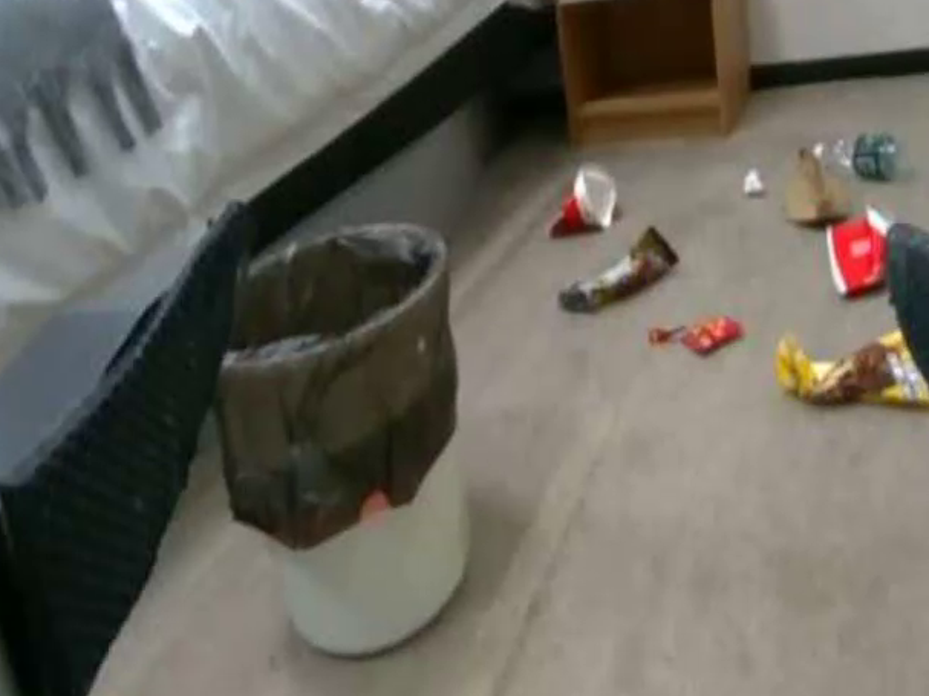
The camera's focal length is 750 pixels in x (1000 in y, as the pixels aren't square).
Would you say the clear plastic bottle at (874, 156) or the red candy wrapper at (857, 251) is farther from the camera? the clear plastic bottle
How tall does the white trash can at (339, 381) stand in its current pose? 25 centimetres
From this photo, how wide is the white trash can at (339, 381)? 20 centimetres
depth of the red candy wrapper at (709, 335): 104 centimetres
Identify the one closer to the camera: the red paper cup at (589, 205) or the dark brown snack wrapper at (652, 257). the dark brown snack wrapper
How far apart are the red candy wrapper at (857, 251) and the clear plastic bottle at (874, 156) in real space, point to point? 32 centimetres
